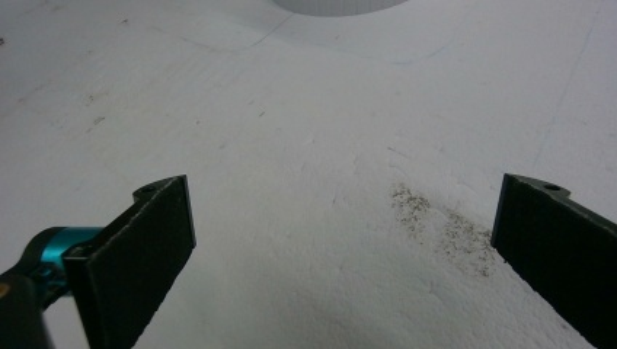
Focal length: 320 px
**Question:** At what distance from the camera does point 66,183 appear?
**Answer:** The depth is 20.0 cm.

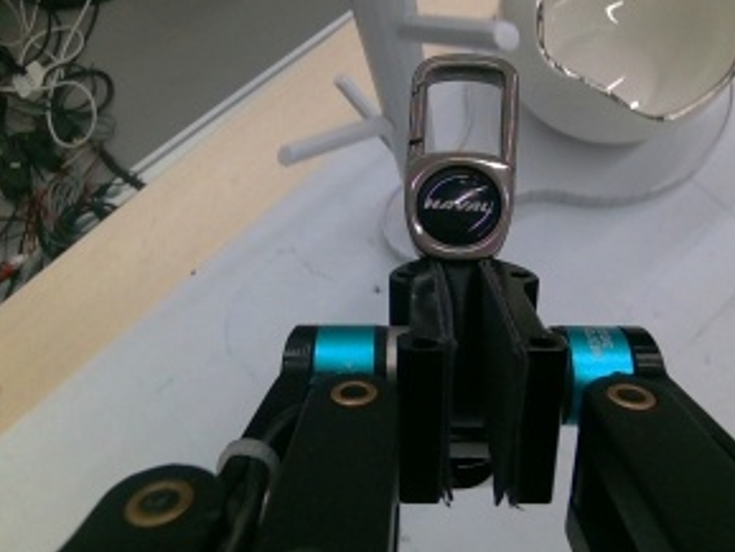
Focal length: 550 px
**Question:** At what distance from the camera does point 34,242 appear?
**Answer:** The depth is 117.3 cm.

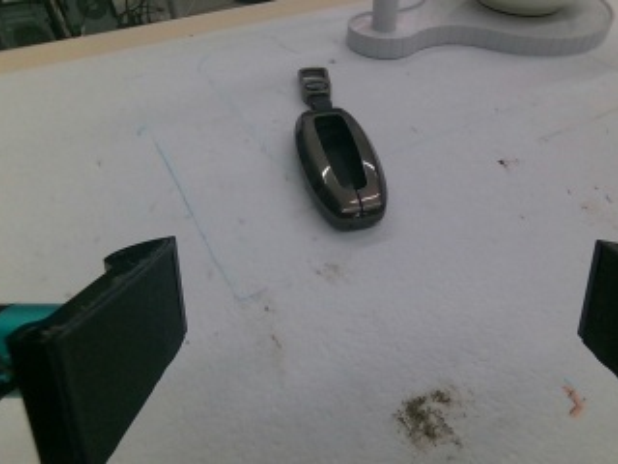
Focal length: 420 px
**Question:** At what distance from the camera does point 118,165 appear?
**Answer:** The depth is 24.2 cm.

